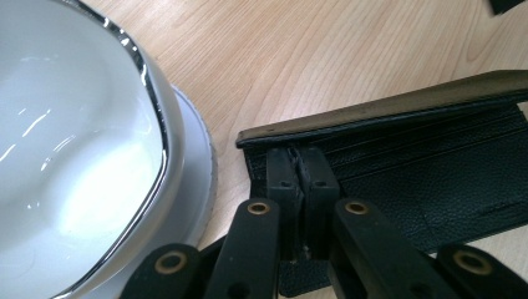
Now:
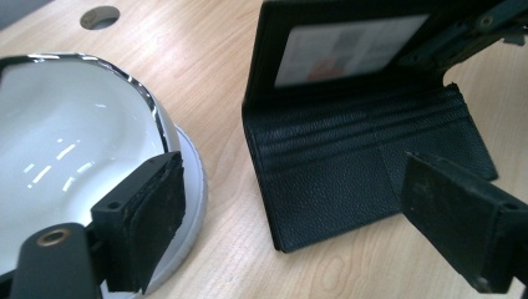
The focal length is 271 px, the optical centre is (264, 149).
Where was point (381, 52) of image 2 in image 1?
moved
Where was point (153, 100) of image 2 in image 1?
[143, 58]
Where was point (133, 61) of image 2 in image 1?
[122, 6]
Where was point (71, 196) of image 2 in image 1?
[49, 178]
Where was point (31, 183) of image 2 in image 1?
out of view
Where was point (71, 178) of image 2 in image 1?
[47, 158]
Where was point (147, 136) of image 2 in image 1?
[139, 104]
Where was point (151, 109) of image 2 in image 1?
[139, 70]
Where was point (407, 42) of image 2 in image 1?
moved
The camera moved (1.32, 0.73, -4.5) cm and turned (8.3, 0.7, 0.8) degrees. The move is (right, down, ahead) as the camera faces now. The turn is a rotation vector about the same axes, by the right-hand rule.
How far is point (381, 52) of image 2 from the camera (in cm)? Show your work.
Match in image 1: it moved, so can't triangulate
Depth ≈ 16.8 cm
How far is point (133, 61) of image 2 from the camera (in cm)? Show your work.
Match in image 1: (122, 6)
Lens distortion: small
Without the rotation = (122, 6) rotated by (-8.3, -0.7, -0.8) degrees = (125, 54)
Parallax in x = 125 − 133 = -8 px, too small to triangulate
Depth ≈ 30.1 cm
